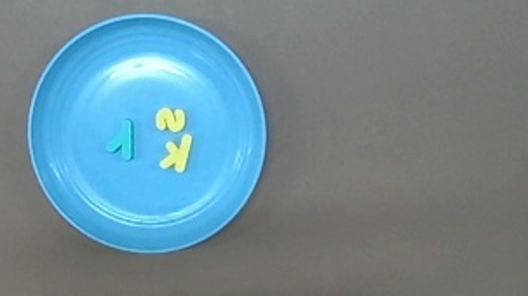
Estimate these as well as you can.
Question: Grasp planning: width of the blue plate in millimetres?
Answer: 197

Question: Report the depth value at the blue plate. Answer in millimetres.
Answer: 575

